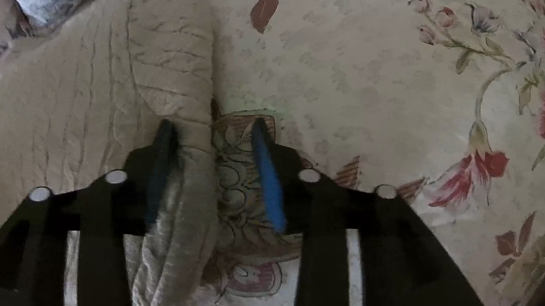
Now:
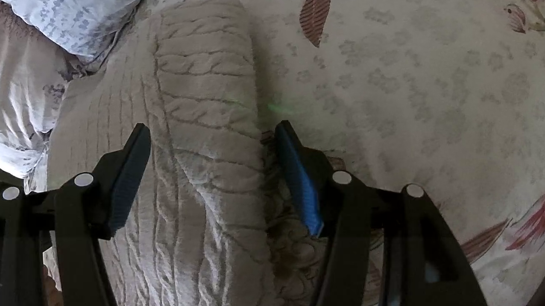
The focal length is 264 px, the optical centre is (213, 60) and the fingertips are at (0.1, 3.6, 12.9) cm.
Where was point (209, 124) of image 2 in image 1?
[175, 68]
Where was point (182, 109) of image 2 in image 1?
[147, 54]
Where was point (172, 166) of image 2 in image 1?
[134, 99]
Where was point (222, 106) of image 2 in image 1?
[188, 57]
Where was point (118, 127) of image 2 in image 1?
[74, 67]
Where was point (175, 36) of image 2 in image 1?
[148, 1]
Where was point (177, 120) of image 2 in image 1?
[141, 62]
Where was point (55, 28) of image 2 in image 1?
out of view
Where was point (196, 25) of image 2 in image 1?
out of view
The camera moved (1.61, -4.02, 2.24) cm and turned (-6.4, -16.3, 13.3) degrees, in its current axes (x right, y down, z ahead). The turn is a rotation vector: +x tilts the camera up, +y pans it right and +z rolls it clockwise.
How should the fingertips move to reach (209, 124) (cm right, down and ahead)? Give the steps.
Match in image 1: (175, 68)
Lens distortion: small
With the camera's turn undone = (175, 68) rotated by (6.4, 16.3, -13.3) degrees = (249, 38)
Disparity in y = 38 - 124 = -86 px
Pixels from centre = 38 - 60 = -22 px
Depth = (focal length · move down - pixels from centre · move ahead) / disparity = (264 · (-4.02) - (-22) · 2.24) / (-86) = (-1061.28 - (-49.28)) / (-86) = -1012 / (-86) = 11.8 cm
Right of the camera = (x - centre x) · depth / focal length = (209 - 213) · 11.8 / 264 = -0.2 cm
Down from the camera = (y - centre y) · depth / focal length = (124 - 60) · 11.8 / 264 = 2.9 cm
Offset = (right, down, depth) - fingertips = (-0.2, 2.9, 11.8) - (0.1, 3.6, 12.9) = (-0.3, -0.7, -1.1) cm
Would closing now pinch that exact spot? maybe
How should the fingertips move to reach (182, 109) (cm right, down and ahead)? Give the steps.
Match in image 1: (147, 54)
Lens distortion: small
With the camera's turn undone = (147, 54) rotated by (6.4, 16.3, -13.3) degrees = (220, 31)
Disparity in y = 31 - 109 = -78 px
Pixels from centre = 31 - 60 = -29 px
Depth = (focal length · move down - pixels from centre · move ahead) / disparity = (264 · (-4.02) - (-29) · 2.24) / (-78) = (-1061.28 - (-64.96)) / (-78) = -996.32 / (-78) = 12.8 cm
Right of the camera = (x - centre x) · depth / focal length = (182 - 213) · 12.8 / 264 = -1.5 cm
Down from the camera = (y - centre y) · depth / focal length = (109 - 60) · 12.8 / 264 = 2.4 cm
Offset = (right, down, depth) - fingertips = (-1.5, 2.4, 12.8) - (0.1, 3.6, 12.9) = (-1.6, -1.2, -0.1) cm
Would closing now pinch that exact spot? maybe
